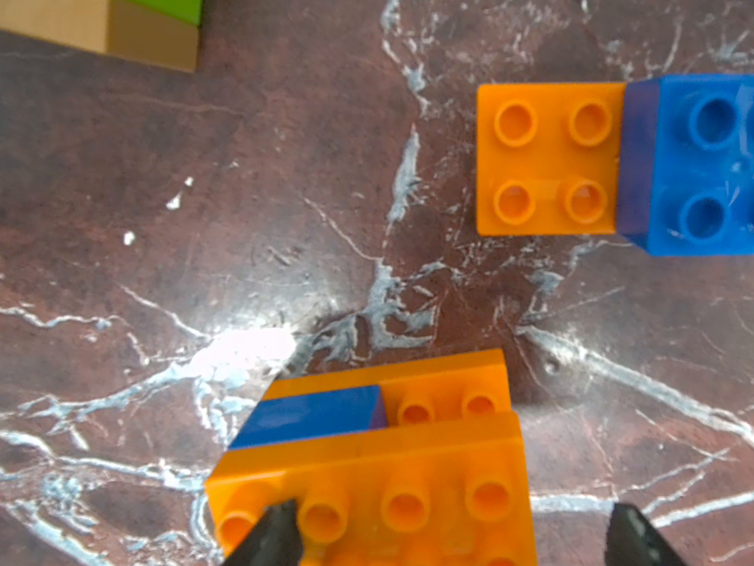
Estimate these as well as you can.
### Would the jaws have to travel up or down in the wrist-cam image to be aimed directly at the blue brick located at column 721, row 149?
up

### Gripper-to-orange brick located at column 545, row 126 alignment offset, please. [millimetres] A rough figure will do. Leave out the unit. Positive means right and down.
(20, -64)

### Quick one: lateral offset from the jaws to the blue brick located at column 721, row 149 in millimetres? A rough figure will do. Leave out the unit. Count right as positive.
50

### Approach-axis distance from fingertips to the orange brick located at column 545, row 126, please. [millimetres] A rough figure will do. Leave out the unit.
45

